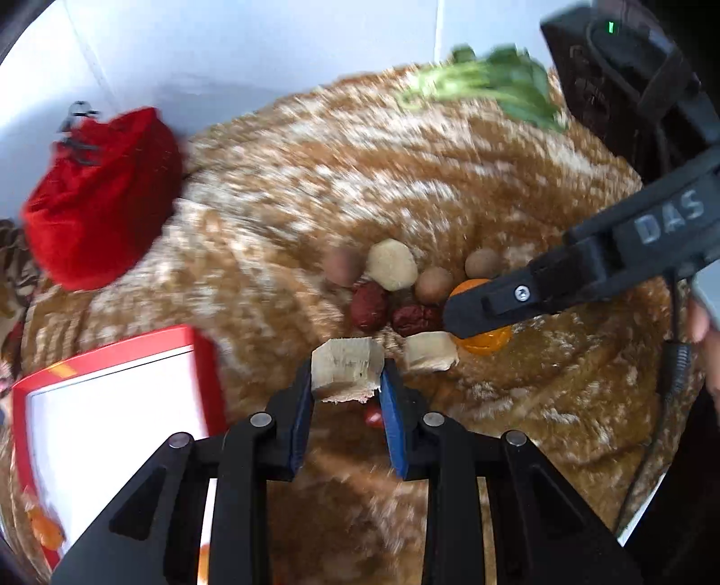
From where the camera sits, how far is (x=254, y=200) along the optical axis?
0.179 m

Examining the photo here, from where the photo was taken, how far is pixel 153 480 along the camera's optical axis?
48mm

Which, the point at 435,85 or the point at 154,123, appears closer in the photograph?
the point at 154,123

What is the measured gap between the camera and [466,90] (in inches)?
8.82

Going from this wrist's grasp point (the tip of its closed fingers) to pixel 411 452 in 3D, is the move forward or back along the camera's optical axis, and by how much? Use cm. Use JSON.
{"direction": "back", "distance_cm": 6.0}

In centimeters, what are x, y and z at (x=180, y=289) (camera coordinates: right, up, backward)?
(-10.5, 0.4, -15.4)

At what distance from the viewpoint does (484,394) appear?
12.6 centimetres

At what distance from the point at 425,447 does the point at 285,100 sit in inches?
13.08

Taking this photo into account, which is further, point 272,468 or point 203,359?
point 203,359

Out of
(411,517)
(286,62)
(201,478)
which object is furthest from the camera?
(286,62)

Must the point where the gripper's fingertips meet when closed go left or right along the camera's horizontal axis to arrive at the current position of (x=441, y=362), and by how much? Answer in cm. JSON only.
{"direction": "right", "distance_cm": 4.6}

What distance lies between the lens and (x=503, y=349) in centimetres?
13.5

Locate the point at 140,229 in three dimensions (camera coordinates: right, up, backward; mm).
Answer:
(-151, 48, -158)

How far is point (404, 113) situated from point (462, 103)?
0.271 feet

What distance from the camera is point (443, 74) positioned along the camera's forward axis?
0.223 metres

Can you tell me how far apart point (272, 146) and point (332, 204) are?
7.5 centimetres

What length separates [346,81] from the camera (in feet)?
0.844

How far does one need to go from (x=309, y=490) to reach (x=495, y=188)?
0.221 metres

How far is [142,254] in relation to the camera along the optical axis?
17.1 cm

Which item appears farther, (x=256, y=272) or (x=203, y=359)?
(x=256, y=272)

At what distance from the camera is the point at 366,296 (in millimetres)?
143

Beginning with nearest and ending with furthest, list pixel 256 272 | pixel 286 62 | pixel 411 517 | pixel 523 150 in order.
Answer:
pixel 411 517 < pixel 256 272 < pixel 523 150 < pixel 286 62

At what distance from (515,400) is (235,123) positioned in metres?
0.337

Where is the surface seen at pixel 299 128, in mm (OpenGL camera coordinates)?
(-43, 150, -217)

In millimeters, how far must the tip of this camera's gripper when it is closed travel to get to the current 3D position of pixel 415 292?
55

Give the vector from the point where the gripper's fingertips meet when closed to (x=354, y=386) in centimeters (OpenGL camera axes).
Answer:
(0.3, -0.1, 2.5)

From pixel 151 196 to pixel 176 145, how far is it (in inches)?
2.55
